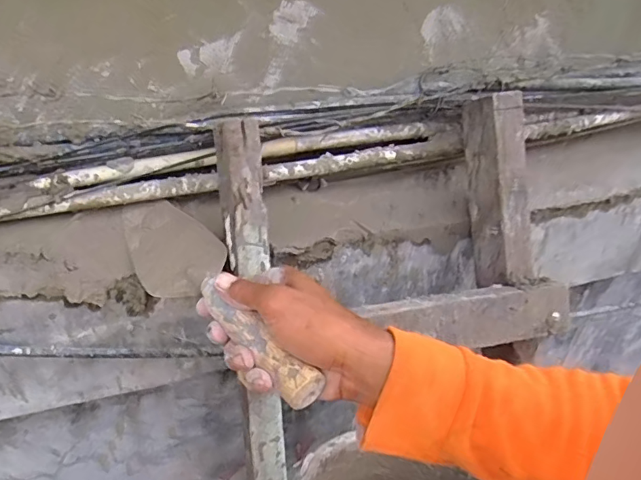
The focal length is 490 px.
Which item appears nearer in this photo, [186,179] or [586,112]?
[186,179]

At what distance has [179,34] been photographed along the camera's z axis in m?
0.546

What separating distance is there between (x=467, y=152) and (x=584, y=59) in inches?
9.86

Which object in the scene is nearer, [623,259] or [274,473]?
[274,473]

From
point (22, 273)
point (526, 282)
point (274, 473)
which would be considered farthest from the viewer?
point (526, 282)

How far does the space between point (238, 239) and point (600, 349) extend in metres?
0.965

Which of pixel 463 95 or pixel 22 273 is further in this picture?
pixel 463 95

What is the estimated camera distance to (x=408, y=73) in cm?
69.6

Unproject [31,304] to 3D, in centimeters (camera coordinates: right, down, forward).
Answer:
(-29.2, 6.5, 46.0)

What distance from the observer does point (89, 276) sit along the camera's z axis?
48.0 cm

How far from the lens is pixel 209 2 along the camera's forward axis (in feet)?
1.777

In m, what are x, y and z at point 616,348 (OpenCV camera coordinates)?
(0.625, 0.233, 1.147)

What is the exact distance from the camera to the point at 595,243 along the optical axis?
86.4 centimetres

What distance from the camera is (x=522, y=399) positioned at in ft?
1.174

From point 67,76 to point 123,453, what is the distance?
0.498 m

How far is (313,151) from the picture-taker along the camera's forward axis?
627mm

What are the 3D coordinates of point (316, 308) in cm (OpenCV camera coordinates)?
(-0.4, 4.8, 34.9)

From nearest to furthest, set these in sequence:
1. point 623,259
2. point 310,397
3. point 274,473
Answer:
point 310,397, point 274,473, point 623,259

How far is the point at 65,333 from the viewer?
49.3cm

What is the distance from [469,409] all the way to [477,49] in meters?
0.572

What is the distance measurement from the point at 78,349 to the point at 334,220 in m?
0.330

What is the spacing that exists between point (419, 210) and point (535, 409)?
358mm

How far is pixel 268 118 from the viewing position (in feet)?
1.861
